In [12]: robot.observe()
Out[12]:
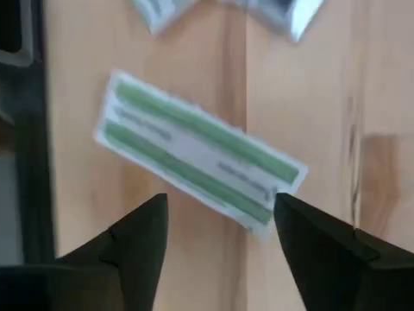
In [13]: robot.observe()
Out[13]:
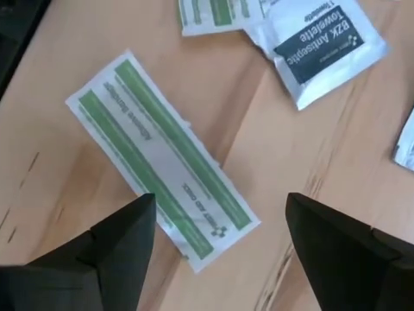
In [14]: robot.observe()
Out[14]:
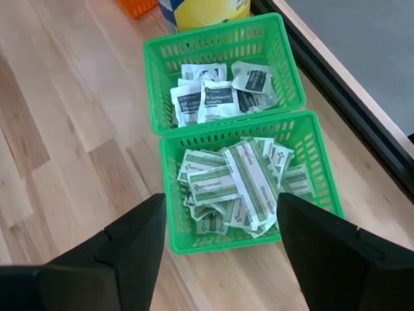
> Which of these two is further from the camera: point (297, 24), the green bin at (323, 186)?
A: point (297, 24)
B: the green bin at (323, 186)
A
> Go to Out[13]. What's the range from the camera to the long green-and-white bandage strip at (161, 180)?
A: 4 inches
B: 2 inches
A
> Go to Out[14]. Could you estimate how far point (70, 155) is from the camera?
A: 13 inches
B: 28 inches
A
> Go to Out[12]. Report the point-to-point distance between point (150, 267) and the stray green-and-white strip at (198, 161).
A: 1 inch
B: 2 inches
B
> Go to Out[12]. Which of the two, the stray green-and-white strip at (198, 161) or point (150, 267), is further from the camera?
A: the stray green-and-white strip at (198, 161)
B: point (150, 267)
A
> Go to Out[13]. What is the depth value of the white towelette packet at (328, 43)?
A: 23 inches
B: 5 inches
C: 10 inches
B
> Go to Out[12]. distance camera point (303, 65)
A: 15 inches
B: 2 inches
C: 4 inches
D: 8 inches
C
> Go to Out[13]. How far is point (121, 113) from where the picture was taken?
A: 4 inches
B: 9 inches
A
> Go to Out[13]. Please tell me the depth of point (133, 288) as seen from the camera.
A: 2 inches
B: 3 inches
B
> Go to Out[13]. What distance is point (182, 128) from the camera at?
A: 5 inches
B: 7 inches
A
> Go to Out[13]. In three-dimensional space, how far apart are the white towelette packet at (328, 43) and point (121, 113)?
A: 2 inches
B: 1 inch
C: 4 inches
C
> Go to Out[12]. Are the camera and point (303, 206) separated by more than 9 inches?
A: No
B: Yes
A
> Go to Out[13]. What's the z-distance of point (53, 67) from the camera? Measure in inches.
4 inches
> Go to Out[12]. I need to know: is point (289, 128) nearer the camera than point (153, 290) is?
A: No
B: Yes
A
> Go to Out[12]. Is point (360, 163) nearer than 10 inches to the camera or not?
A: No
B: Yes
B
